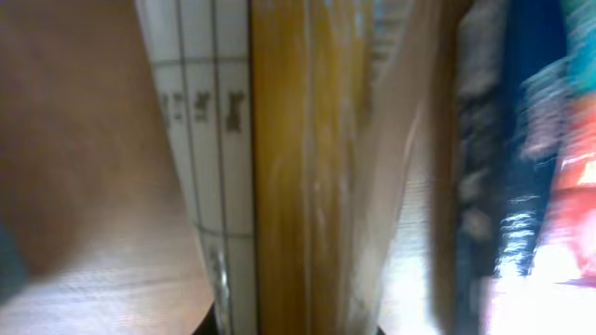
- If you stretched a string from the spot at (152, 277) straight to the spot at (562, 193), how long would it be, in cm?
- The distance is about 29.3 cm.
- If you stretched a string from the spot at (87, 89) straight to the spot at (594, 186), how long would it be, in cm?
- The distance is about 32.5 cm.
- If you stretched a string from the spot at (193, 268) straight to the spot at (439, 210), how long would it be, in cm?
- The distance is about 20.2 cm.
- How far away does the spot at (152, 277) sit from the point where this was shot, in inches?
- Looks like 10.2 in.
